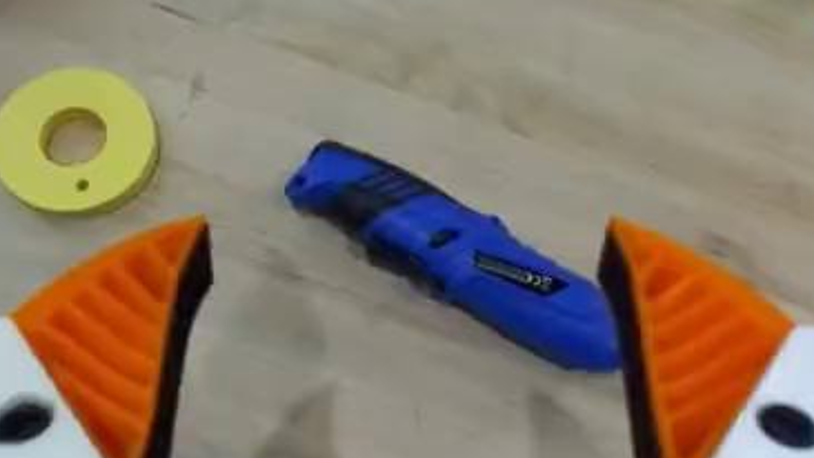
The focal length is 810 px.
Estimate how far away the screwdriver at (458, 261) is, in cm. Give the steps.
Actual span ≈ 5.2 cm
Edges: (439, 297), (486, 214)
Span in the image = √((486 - 439)² + (297 - 214)²) = 95 px
Distance = focal length × actual span / span in the image = 810 × 5.2 / 95 = 44.3 cm
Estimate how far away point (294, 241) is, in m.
0.47
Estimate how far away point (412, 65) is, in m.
0.51
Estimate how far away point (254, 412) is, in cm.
43.1
